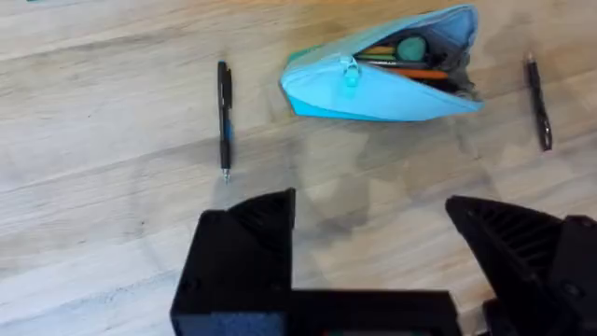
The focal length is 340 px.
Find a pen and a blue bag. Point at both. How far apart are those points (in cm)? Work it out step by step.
Pen: pixel (225, 74), depth ≈ 40.6 cm
Blue bag: pixel (337, 87), depth ≈ 37.1 cm
Difference across the image ≈ 13.2 cm
Depth difference = 40.6 − 37.1 = 3.5 cm
Total distance = √(difference across the image² + depth difference²) = √(13.2² + 3.5²) = 13.7 cm
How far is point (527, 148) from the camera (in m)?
0.492
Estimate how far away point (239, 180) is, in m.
0.415
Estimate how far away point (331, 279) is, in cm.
43.7
